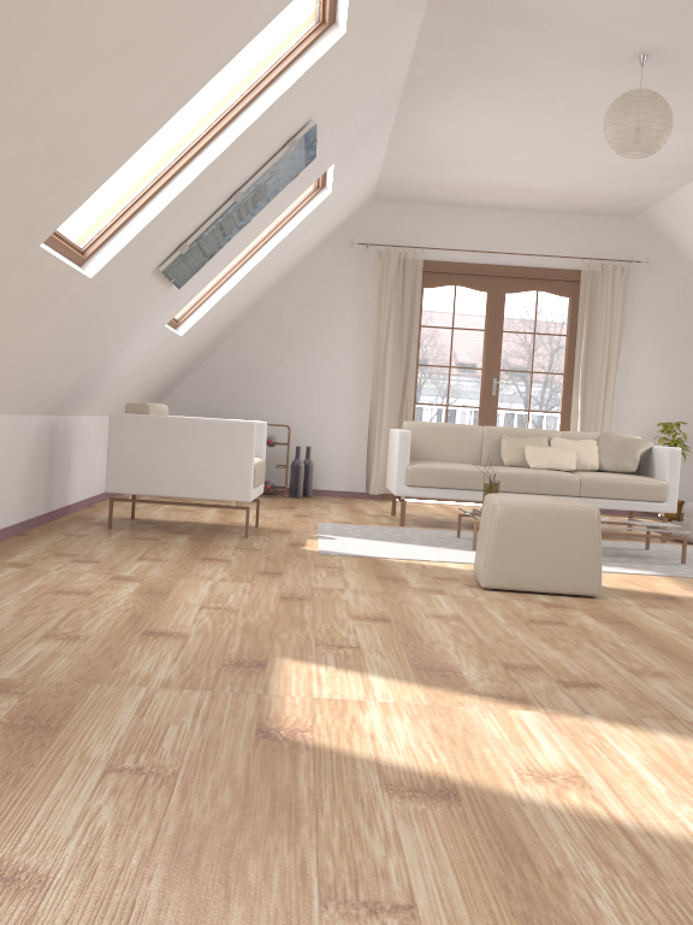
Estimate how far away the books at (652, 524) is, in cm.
615.6
